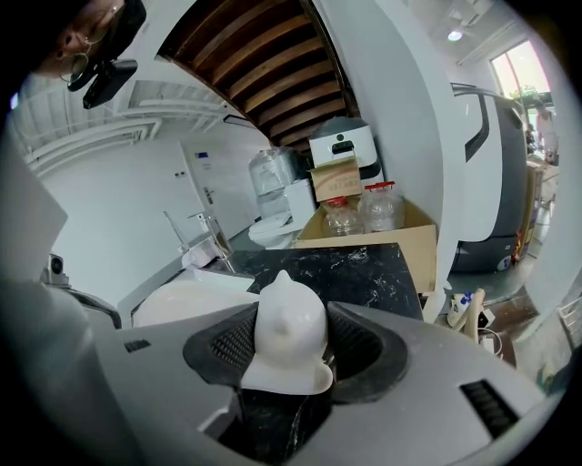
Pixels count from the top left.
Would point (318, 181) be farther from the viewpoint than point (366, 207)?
Yes
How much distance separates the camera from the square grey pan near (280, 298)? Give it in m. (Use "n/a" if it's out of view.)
n/a
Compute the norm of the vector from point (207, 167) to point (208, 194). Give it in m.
About 0.57 meters.
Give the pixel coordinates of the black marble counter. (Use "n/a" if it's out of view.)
(364, 268)
